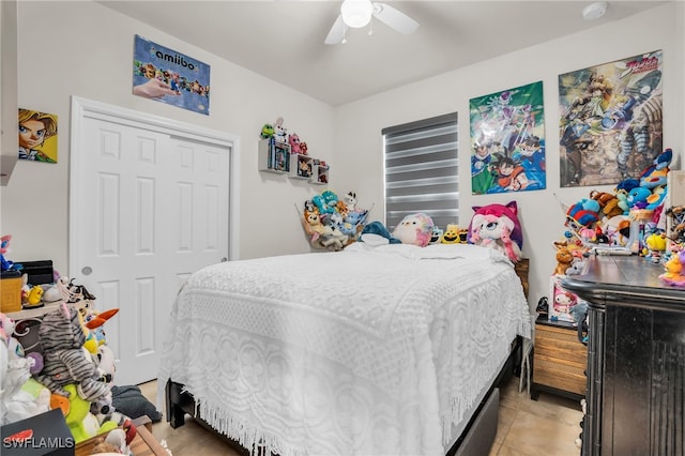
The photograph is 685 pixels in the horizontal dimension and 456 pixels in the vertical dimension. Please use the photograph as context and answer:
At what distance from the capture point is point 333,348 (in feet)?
3.56

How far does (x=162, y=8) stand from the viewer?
7.39ft

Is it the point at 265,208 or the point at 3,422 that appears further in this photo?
the point at 265,208

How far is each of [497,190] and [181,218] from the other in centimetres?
277

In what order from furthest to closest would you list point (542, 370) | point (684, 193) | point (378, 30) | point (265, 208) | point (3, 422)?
point (265, 208) > point (378, 30) > point (542, 370) > point (684, 193) > point (3, 422)

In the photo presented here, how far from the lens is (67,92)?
81.9 inches

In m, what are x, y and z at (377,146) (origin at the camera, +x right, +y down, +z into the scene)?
(0.40, -0.95, 3.71)

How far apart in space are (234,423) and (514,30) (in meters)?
3.19

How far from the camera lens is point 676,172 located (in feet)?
4.70

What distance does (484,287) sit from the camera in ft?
5.25

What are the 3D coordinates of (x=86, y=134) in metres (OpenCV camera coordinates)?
(-1.75, -0.64, 2.18)

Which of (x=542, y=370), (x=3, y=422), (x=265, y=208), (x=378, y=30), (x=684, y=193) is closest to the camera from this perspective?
(x=3, y=422)

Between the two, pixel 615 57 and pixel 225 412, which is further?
pixel 615 57

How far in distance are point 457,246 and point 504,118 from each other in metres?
1.31

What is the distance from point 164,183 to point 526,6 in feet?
9.82

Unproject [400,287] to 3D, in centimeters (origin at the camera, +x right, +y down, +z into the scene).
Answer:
(21, 22, 117)

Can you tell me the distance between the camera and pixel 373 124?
3738 mm

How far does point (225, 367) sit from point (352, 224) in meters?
2.41

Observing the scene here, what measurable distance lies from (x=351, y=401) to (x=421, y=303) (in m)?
0.39

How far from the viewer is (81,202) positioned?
7.00ft

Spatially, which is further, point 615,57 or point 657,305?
point 615,57

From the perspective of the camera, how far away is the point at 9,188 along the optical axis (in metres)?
1.86

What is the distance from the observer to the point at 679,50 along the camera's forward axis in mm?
2117
